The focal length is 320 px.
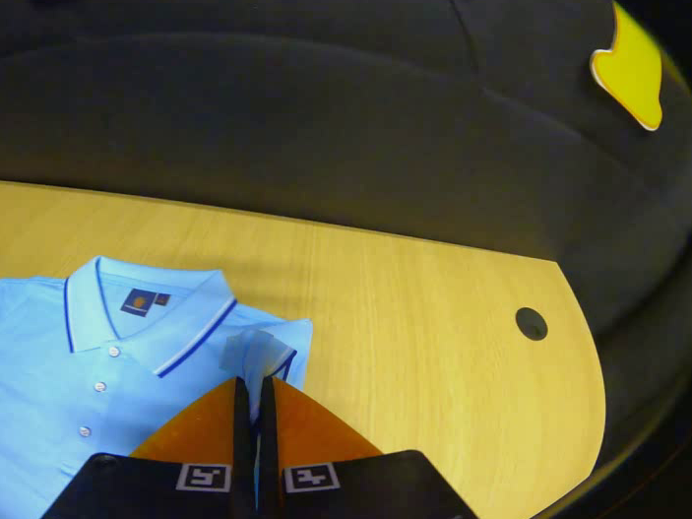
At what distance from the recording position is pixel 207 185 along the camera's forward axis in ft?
1.114

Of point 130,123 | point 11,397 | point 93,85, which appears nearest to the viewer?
point 11,397

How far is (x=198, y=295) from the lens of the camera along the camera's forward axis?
27.4 centimetres

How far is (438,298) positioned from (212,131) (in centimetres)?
31.2

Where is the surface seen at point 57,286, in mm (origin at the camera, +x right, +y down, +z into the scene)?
(-288, 39, 223)

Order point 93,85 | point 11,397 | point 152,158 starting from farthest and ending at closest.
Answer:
point 152,158, point 93,85, point 11,397

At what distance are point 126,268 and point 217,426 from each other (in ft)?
0.886

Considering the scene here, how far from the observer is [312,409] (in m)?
0.109

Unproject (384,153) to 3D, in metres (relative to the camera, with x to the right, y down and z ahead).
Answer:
(0.043, -0.116, 0.296)

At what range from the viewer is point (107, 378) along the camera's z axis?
0.185 meters

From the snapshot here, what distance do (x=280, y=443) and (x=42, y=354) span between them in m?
0.259

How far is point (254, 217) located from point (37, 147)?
12.88 inches

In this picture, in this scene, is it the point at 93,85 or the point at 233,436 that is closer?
the point at 233,436

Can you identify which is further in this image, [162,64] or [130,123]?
[130,123]

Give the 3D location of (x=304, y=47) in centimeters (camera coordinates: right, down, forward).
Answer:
(-1.8, -18.2, 19.2)

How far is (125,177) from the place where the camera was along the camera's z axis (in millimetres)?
318

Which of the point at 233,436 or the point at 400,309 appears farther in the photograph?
the point at 400,309

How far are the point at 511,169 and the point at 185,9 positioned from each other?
1.164ft

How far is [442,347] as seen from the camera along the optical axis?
29.8 cm

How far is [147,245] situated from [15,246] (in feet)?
0.646

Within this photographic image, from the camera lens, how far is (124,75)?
0.604 feet

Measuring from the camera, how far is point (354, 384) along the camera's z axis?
24.9 centimetres

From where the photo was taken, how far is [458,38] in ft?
0.602
